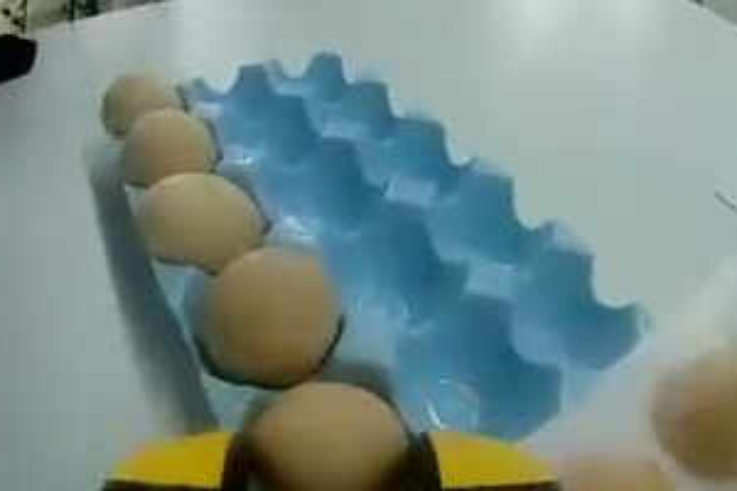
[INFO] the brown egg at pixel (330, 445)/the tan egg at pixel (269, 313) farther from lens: The tan egg.
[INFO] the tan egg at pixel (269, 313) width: 0.04 m.
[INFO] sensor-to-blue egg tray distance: 0.16 m.
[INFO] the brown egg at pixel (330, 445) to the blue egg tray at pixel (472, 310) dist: 0.07 m.
